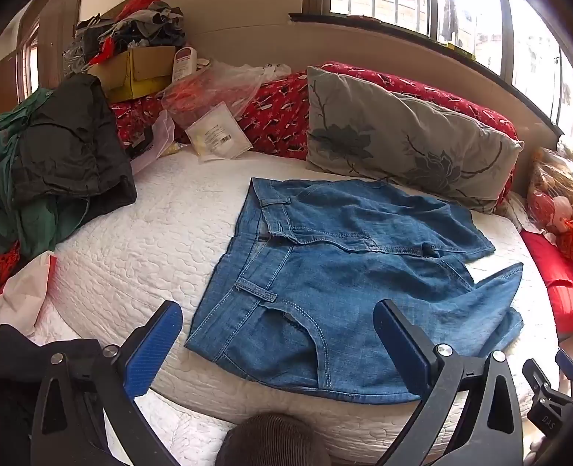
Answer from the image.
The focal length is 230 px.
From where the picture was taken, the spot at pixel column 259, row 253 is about 31.4 cm away.
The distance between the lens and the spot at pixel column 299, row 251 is 32.6 cm.
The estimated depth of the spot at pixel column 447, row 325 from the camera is 24.0 cm.
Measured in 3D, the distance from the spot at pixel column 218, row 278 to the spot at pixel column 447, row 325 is 32.7 cm.
